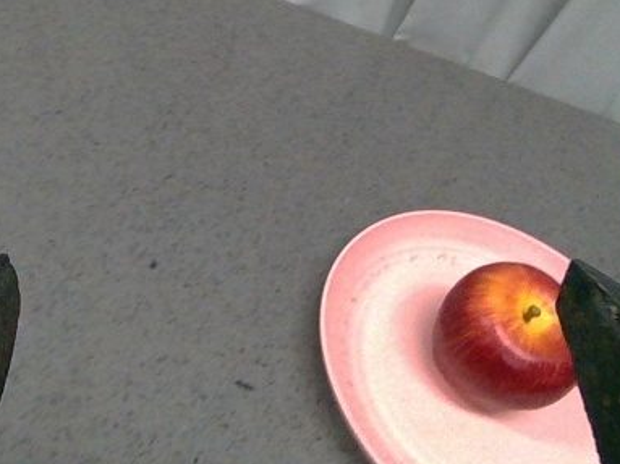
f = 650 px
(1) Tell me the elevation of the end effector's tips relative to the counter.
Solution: The drop is 25.7 centimeters.
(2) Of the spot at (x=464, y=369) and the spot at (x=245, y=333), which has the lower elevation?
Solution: It's the spot at (x=245, y=333).
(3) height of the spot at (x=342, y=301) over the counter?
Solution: It's 1.7 centimeters up.
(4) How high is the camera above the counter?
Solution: The camera is at 33.7 centimeters.
